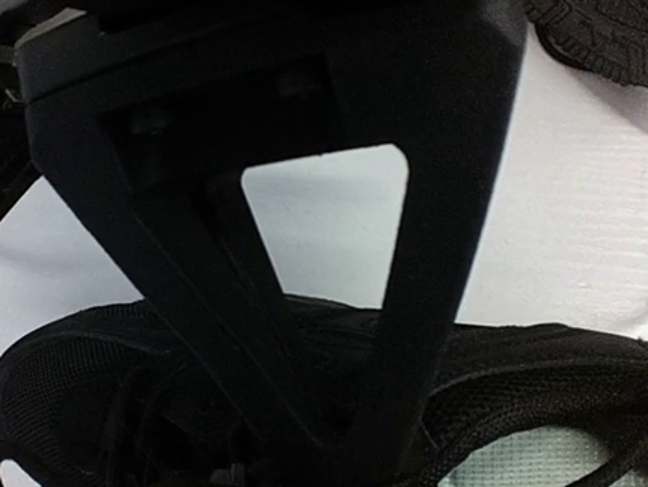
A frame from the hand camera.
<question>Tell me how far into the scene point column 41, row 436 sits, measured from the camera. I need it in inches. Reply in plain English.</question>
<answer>In this image, the depth of point column 41, row 436 is roughly 5.7 in.</answer>
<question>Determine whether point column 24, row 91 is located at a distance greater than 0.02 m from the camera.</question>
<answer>Yes</answer>
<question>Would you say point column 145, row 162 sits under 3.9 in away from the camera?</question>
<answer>Yes</answer>
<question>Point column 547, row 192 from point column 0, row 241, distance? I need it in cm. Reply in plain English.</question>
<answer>A straight line from point column 547, row 192 to point column 0, row 241 would be 29.7 cm long.</answer>
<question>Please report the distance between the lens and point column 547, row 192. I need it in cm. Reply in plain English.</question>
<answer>The distance from the camera to point column 547, row 192 is 20.0 cm.</answer>
